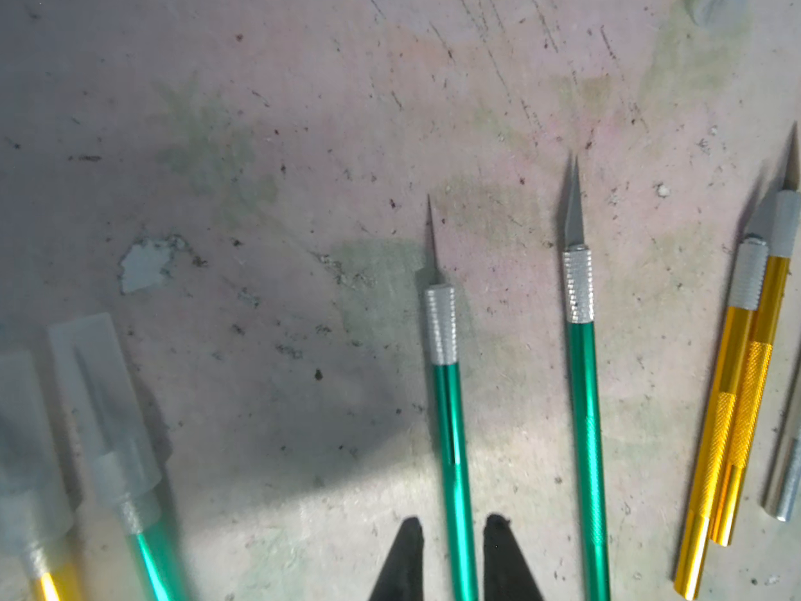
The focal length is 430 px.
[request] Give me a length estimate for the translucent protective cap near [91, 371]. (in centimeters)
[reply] Physically, the translucent protective cap near [91, 371] is about 4.2 cm in length.
